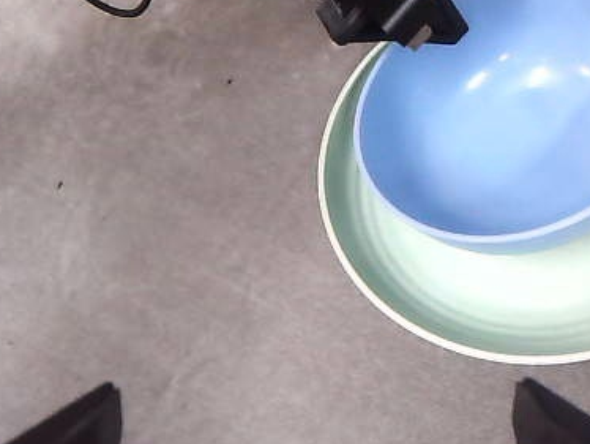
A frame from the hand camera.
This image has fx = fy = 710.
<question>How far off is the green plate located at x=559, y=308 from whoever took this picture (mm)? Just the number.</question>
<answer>314</answer>
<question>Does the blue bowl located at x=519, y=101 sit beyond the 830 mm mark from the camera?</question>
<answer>no</answer>
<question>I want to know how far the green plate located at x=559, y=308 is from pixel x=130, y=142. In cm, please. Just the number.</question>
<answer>26.3</answer>
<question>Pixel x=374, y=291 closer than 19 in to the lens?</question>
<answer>yes</answer>
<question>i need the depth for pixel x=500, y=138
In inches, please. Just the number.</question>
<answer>13.9</answer>
